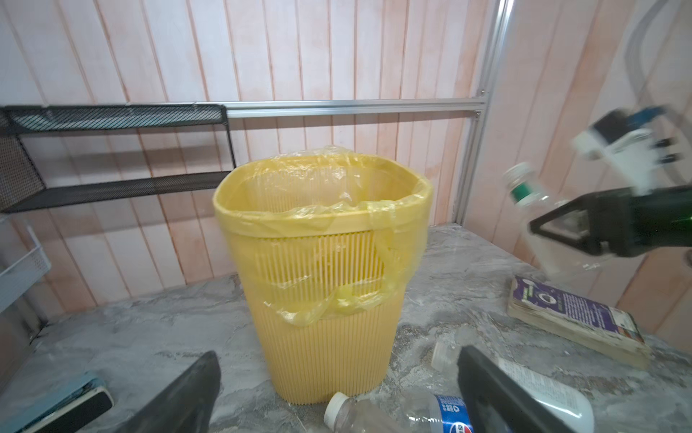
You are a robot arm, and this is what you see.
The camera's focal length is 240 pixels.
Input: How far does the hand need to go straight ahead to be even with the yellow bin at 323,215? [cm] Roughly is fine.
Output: Still 13 cm.
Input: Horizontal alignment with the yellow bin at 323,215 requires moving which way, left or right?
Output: Hmm, left.
